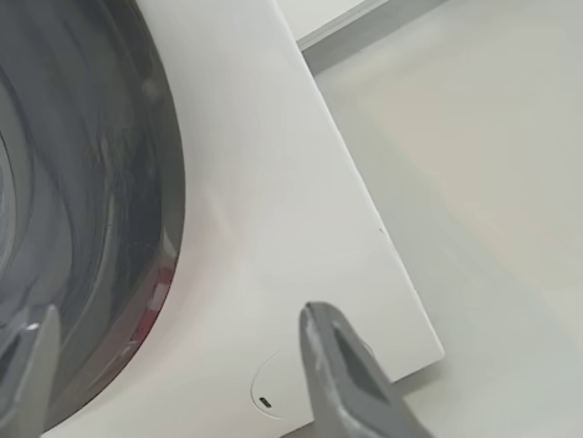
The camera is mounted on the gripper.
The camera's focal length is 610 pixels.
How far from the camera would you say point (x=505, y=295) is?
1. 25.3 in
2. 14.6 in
1

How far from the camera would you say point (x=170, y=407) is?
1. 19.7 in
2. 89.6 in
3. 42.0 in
1

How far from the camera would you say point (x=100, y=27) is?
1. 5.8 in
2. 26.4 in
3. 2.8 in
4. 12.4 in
4

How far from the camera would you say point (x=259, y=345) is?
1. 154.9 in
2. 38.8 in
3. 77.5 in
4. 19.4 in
4

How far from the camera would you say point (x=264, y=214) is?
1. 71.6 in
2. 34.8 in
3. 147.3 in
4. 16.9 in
4

